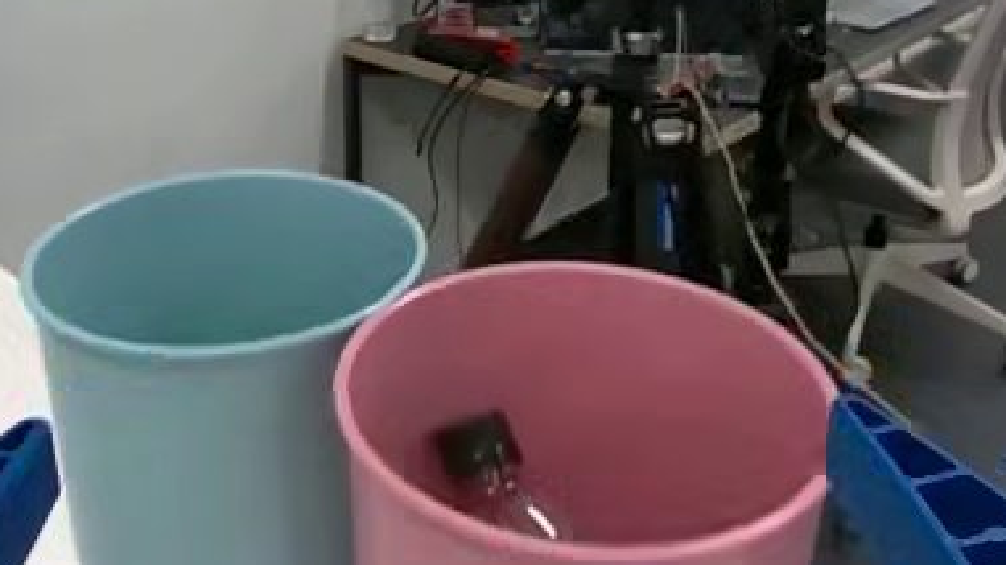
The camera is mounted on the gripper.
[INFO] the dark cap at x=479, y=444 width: 2.0 centimetres
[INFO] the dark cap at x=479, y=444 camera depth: 41.2 centimetres
